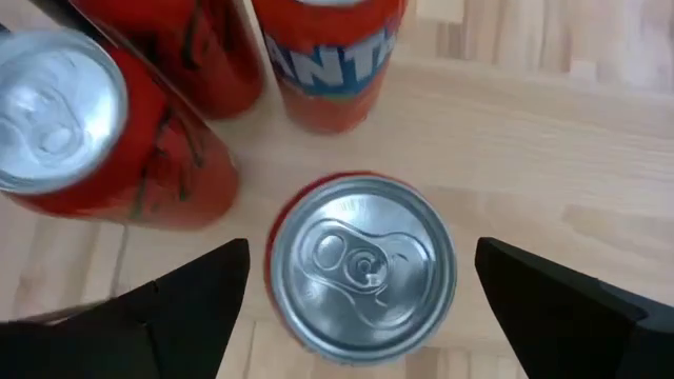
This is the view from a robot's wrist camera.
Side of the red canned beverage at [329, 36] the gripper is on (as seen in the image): right
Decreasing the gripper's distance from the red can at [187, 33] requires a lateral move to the left.
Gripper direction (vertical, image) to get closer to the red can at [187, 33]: up.
